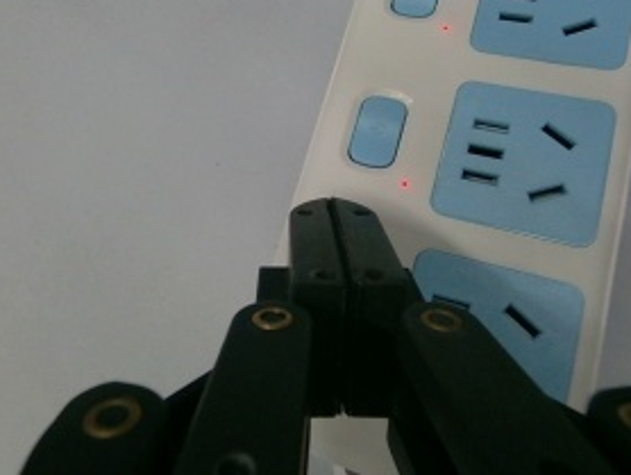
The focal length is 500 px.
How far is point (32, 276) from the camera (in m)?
0.16
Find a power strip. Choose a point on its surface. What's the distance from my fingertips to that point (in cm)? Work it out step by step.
Where the fingertips would meet: pixel (317, 230), depth ≈ 11.2 cm
Power strip: pixel (475, 137), depth ≈ 11.2 cm
Ahead = object depth - fingertip depth = 11.2 - 11.2 = 0.0 cm
Right of the fingertips ≈ 3.6 cm
Down from the fingertips ≈ -2.1 cm
Straight-line distance = √(ahead² + right² + down²) = √(0.0² + 3.6² + (-2.1)²) = 4.2 cm
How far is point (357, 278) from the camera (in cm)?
7.4
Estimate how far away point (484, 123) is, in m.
0.11
